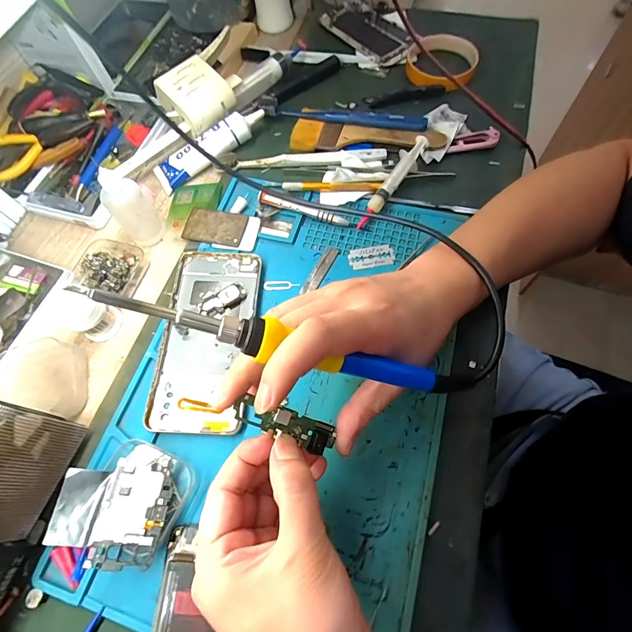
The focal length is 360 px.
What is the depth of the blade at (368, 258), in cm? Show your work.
Edge pixels: (348, 261), (394, 253)
Physical size ≈ 4.4 cm
Size in the image = √((394 − 348)² + (261 − 253)²) = 47 px
Depth = focal length × physical size ÷ size in the image = 360 × 4.4 ÷ 47 = 33.7 cm
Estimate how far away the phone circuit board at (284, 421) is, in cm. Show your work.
Edge pixels: (234, 405), (334, 445)
Physical size ≈ 6.2 cm
Size in the image = √((334 − 234)² + (445 − 405)²) = 108 px
Depth = focal length × physical size ÷ size in the image = 360 × 6.2 ÷ 108 = 20.7 cm
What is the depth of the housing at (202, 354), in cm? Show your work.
Edge pixels: (215, 252), (190, 434)
Physical size ≈ 15.7 cm
Size in the image = √((215 − 190)² + (434 − 252)²) = 184 px
Depth = focal length × physical size ÷ size in the image = 360 × 15.7 ÷ 184 = 30.7 cm
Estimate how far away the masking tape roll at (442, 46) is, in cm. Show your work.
Edge pixels: (405, 63), (478, 63)
Physical size ≈ 8.7 cm
Size in the image = 478 − 405 = 73 px
Depth = focal length × physical size ÷ size in the image = 360 × 8.7 ÷ 73 = 42.9 cm
